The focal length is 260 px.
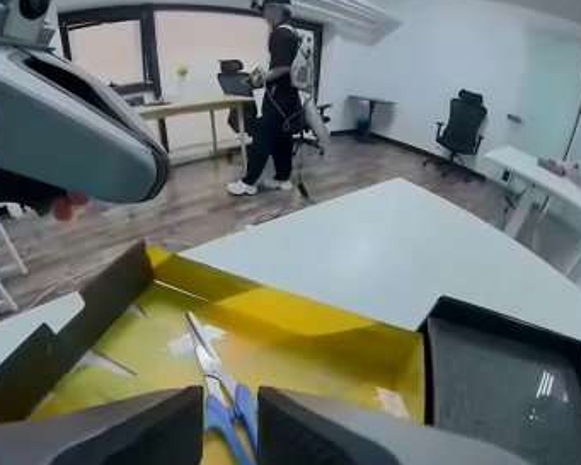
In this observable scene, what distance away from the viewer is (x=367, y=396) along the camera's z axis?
178 mm

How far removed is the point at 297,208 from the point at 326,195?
42.9cm

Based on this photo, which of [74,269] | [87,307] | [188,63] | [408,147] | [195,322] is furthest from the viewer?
[408,147]

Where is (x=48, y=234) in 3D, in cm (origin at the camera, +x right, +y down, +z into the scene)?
(-185.6, -3.7, 145.1)

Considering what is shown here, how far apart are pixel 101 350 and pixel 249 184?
86.06 inches

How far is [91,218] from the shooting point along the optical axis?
169.2 centimetres

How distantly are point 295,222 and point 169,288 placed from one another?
206 mm

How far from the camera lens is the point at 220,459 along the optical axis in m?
0.120

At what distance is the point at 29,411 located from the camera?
0.098 m

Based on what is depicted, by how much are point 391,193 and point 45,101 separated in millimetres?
542

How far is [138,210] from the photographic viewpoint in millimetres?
1857

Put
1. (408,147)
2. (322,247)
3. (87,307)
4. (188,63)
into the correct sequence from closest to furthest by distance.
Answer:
(87,307) → (322,247) → (188,63) → (408,147)

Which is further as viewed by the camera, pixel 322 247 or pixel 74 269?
pixel 74 269

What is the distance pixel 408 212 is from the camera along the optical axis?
0.463m

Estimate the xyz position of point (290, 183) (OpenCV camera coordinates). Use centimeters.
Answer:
(0.7, -47.5, 250.8)

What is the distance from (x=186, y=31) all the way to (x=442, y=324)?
3498 millimetres

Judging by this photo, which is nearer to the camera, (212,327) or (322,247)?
(212,327)

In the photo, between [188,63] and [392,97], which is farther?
[392,97]

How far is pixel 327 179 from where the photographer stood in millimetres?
2736

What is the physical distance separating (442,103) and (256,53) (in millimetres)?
2715

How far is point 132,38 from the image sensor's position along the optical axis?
2.116 meters

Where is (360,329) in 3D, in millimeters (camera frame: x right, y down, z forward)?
(55, 72, 192)

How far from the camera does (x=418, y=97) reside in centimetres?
378.3
